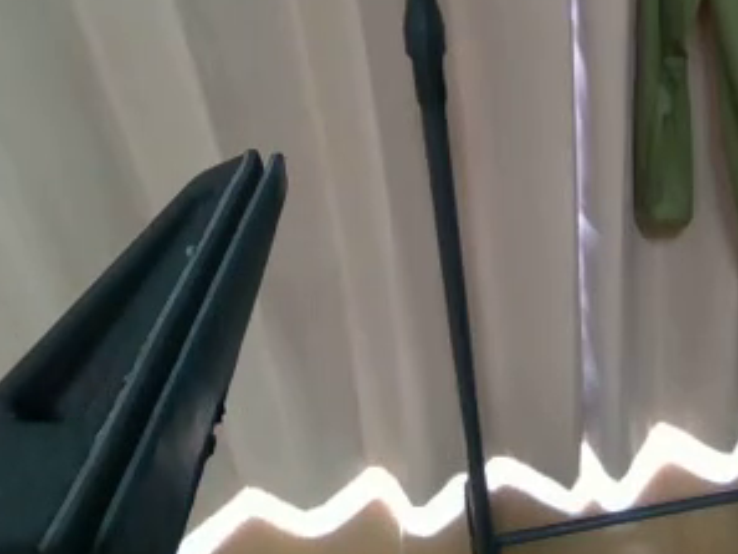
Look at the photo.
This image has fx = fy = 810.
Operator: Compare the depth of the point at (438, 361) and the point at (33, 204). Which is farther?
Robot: point at (438, 361)
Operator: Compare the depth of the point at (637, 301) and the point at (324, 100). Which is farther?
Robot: point at (637, 301)
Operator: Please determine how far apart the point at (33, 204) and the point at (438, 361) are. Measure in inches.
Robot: 21.5
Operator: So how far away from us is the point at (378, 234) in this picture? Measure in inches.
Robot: 40.0
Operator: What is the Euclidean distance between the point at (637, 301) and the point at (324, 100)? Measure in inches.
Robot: 20.1
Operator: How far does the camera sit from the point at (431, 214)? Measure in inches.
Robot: 40.2
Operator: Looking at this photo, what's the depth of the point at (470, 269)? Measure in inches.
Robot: 43.9
